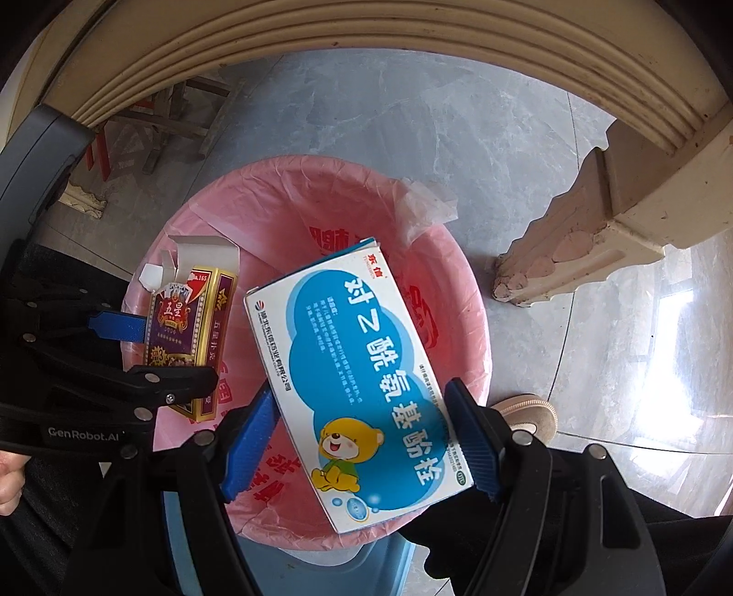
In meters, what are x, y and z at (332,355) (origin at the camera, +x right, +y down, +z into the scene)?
(-0.011, 0.017, 0.102)

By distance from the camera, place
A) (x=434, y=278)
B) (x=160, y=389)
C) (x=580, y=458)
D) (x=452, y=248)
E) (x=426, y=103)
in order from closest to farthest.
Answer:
(x=580, y=458) → (x=160, y=389) → (x=452, y=248) → (x=434, y=278) → (x=426, y=103)

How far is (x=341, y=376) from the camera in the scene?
10.1 cm

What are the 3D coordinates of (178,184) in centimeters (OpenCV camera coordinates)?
(-44.4, -30.1, 52.1)

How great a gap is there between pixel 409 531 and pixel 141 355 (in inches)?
11.98

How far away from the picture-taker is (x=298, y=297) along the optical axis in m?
0.106

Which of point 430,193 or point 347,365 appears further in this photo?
point 430,193

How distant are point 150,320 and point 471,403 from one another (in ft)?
0.577

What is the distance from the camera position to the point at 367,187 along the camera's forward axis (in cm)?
14.8

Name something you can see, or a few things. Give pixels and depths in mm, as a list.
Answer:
- grey stone-look floor [458, 115]: 435 mm

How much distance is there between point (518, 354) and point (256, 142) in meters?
0.636

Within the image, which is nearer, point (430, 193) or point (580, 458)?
point (580, 458)

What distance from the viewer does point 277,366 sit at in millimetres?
102

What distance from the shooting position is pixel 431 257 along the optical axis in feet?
0.470

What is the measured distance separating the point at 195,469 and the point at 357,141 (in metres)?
0.533

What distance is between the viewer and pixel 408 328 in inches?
4.12

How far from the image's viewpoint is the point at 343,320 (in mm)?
105

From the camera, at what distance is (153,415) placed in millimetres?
70
